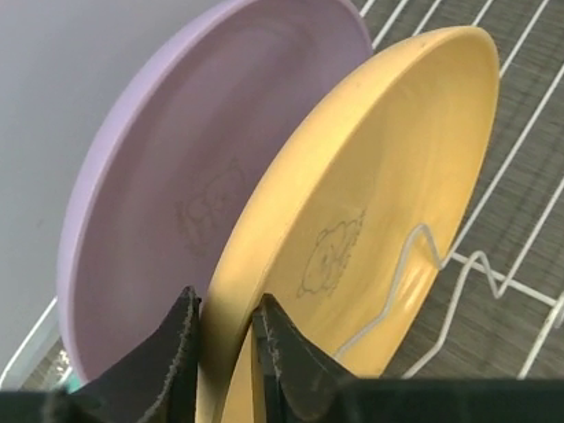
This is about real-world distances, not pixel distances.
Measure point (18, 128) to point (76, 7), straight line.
roughly 7cm
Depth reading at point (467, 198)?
roughly 26cm
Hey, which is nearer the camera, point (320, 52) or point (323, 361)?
point (323, 361)
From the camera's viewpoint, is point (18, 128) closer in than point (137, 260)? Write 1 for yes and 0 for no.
0
